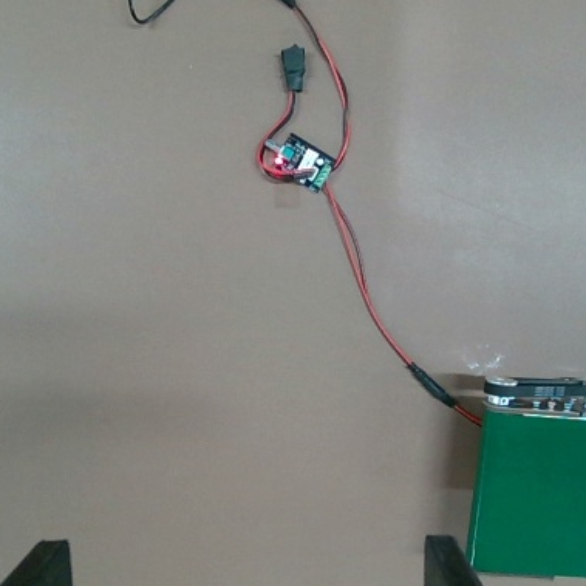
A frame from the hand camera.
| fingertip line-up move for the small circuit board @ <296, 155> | 1.6 cm to the right; 18.2 cm up |
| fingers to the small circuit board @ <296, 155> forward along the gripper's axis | 39.7 cm |
